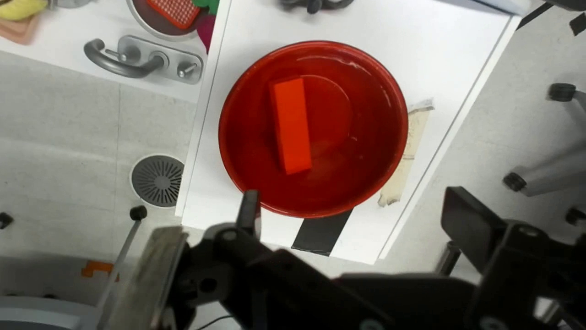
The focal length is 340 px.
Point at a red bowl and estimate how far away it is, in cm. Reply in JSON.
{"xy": [366, 183], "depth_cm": 30.3}
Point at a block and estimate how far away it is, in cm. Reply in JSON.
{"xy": [293, 126], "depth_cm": 30.0}
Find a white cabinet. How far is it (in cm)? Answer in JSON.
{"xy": [440, 51], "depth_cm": 30.4}
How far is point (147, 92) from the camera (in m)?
1.136
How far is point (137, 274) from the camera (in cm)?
9.4
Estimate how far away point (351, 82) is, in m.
0.291
